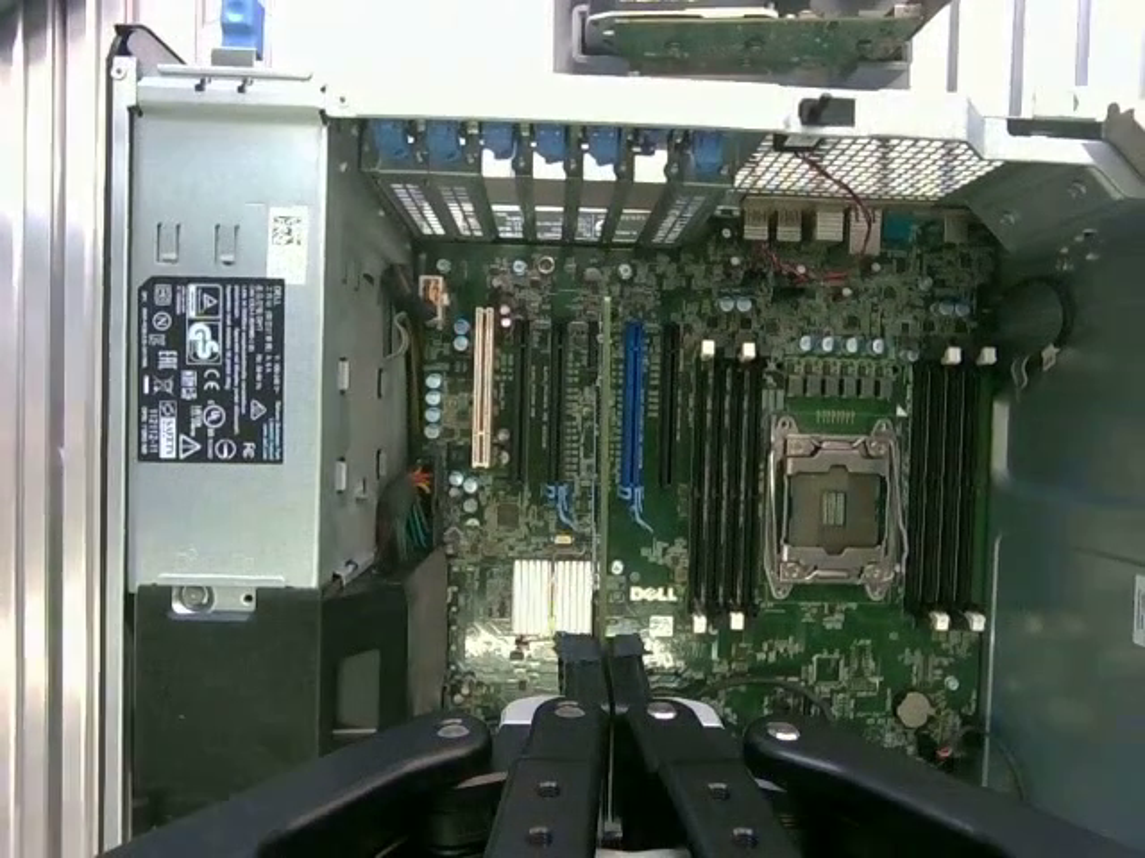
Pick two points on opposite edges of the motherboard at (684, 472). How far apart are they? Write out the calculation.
True size ≈ 31.0 cm
Endpoints: (427, 464), (981, 482)
Size in pixels = sqrt((981 - 427)^2 + (482 - 464)^2) = 554 px
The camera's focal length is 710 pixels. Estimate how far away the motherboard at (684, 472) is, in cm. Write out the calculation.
Distance from the camera = focal length * true size / size in pixels = 710 * 31.0 / 554 = 39.7 cm
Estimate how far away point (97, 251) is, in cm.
40.0
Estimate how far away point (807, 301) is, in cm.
39.6
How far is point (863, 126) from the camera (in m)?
0.243
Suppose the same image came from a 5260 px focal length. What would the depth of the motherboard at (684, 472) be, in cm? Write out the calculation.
Distance from the camera = focal length * true size / size in pixels = 5260 * 31.0 / 554 = 294.3 cm
